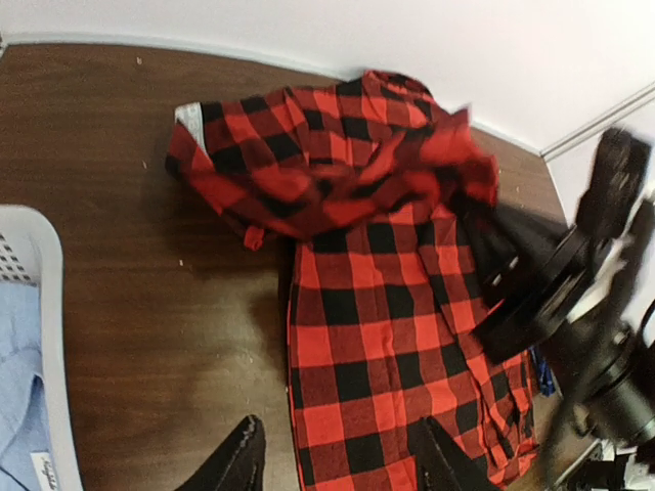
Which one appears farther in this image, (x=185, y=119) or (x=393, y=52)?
(x=393, y=52)

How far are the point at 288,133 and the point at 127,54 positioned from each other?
237mm

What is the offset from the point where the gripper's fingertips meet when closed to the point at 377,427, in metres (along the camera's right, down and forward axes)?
(0.041, 0.125, 0.234)

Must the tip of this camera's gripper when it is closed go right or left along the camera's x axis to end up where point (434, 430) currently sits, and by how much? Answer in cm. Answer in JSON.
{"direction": "right", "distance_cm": 2.5}

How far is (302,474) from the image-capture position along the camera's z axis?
27.9 cm

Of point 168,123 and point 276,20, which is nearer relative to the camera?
point 168,123

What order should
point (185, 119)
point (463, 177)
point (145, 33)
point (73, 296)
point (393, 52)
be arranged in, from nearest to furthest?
point (463, 177) → point (73, 296) → point (185, 119) → point (145, 33) → point (393, 52)

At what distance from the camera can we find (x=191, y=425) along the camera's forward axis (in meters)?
0.254

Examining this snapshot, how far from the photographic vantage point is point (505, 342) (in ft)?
0.579

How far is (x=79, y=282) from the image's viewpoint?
0.243 meters

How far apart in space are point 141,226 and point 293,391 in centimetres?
20.9

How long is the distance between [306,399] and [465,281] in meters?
0.265

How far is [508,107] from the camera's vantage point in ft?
2.028

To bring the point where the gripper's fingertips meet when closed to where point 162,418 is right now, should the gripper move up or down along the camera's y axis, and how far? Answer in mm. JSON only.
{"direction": "down", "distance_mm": 85}

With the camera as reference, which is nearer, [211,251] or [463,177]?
[463,177]

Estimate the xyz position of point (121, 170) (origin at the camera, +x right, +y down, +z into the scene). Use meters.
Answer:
(-0.213, -0.085, 0.289)

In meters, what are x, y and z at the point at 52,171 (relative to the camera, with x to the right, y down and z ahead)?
(-0.278, -0.083, 0.253)

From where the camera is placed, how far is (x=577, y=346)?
0.159 metres

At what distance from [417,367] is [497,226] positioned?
236mm

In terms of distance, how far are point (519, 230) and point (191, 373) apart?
0.893 feet

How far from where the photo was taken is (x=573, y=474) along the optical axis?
462 mm

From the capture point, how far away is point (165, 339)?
0.877ft

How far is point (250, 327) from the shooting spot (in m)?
0.307

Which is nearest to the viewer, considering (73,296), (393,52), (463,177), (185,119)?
(463,177)

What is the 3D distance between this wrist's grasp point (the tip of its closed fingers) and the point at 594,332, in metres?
0.156

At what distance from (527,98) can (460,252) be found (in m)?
0.418

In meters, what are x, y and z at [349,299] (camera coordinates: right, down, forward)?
(0.014, 0.046, 0.362)
